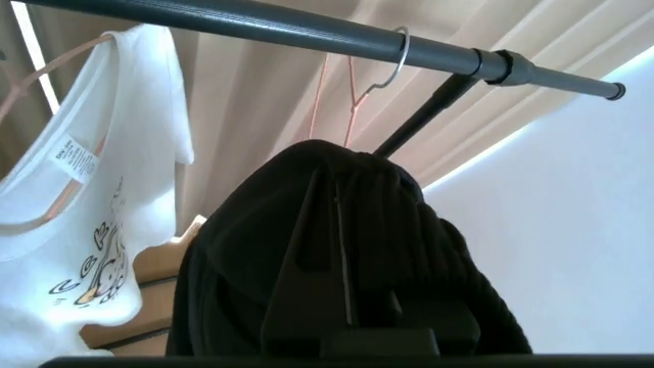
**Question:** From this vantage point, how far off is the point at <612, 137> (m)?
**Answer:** 1.014 m

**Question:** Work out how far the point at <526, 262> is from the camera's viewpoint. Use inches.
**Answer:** 50.0 in

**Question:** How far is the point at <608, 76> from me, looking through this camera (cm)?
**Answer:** 99.7 cm

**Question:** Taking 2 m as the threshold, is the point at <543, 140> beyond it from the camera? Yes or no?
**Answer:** no

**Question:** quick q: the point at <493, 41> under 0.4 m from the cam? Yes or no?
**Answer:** no

